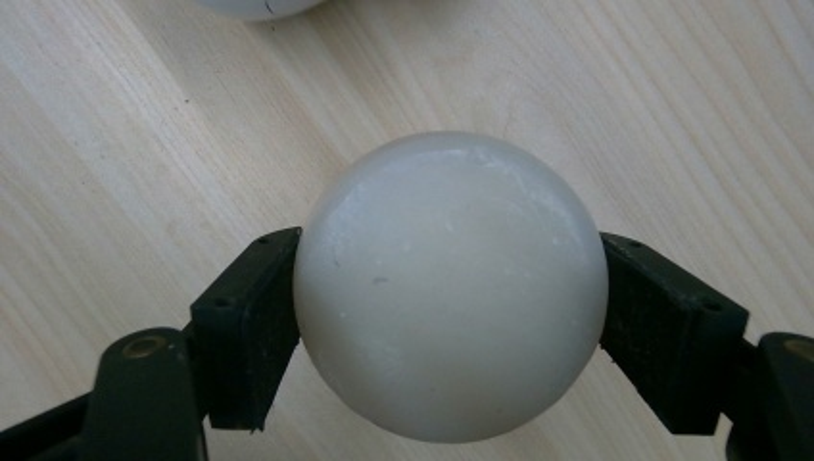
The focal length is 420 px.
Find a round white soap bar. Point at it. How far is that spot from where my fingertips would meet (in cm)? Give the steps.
Where the fingertips would meet: at (439, 262), depth ≈ 11.2 cm
Round white soap bar: at (450, 271), depth ≈ 7.7 cm
Forward = object depth - fingertip depth = 7.7 - 11.2 = -3.5 cm
Right of the fingertips ≈ -0.1 cm
Down from the fingertips ≈ -0.1 cm
Straight-line distance = √(forward² + right² + down²) = √((-3.5)² + (-0.1)² + (-0.1)²) = 3.5 cm
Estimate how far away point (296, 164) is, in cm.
16.1
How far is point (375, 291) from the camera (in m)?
0.078
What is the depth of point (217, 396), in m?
0.069
